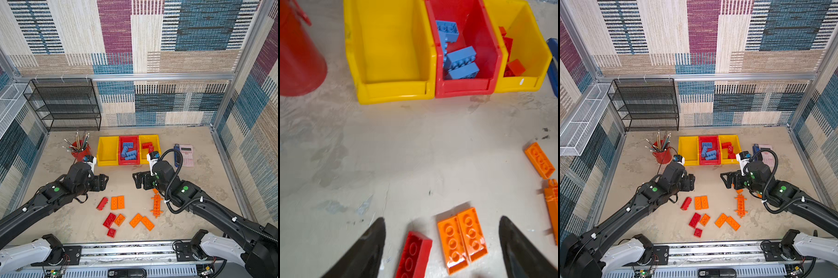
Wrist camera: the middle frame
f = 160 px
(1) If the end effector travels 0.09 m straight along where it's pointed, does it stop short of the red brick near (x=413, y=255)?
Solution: No.
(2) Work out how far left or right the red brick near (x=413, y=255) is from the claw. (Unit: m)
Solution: 0.035 m left.
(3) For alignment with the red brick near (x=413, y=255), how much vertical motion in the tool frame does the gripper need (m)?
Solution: 0.134 m down.
